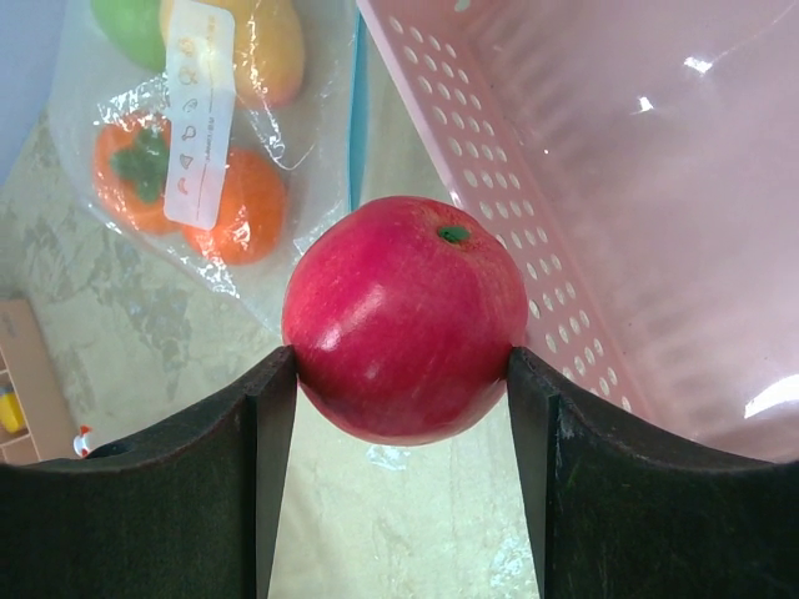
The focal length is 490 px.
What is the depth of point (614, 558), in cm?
7.3
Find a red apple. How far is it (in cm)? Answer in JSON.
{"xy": [406, 306], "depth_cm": 12.5}
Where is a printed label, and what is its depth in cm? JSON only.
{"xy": [201, 81], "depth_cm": 27.7}
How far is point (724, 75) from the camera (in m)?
0.204
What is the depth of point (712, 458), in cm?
6.8
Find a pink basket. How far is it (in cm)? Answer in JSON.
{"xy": [617, 136], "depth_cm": 22.8}
